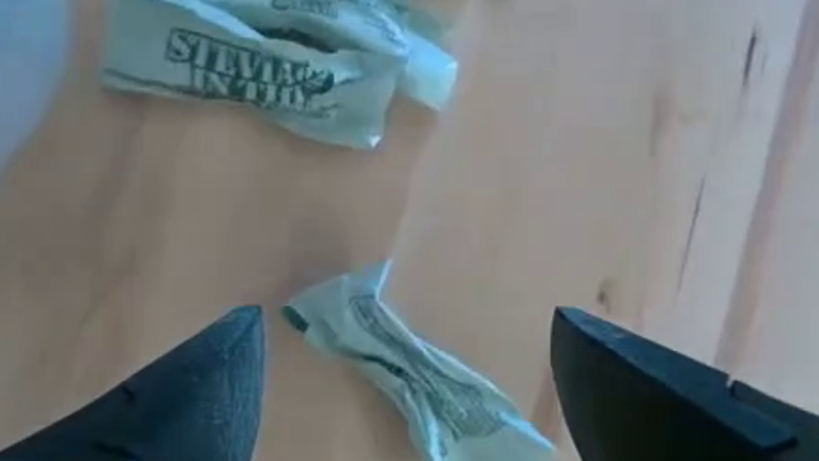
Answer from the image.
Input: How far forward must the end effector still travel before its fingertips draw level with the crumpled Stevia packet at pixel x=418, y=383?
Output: 0.017 meters
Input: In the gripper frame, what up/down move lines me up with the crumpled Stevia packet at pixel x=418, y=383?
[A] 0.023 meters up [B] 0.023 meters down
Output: [B]
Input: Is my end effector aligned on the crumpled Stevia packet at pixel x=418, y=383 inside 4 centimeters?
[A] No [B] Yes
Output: [B]
